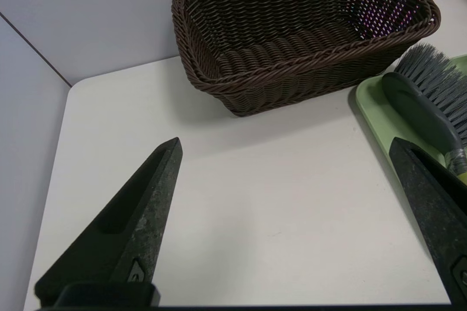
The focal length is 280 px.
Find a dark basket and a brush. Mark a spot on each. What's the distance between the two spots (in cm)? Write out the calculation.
Dark basket: at (275, 52), depth ≈ 44.0 cm
Brush: at (444, 105), depth ≈ 31.2 cm
Offset across the image ≈ 21.3 cm
Depth offset = 44.0 − 31.2 = 12.8 cm
Total distance = √(offset across the image² + depth offset²) = √(21.3² + 12.8²) = 24.9 cm
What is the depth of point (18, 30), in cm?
38.7
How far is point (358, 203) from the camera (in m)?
0.311
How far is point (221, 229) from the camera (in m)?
0.313
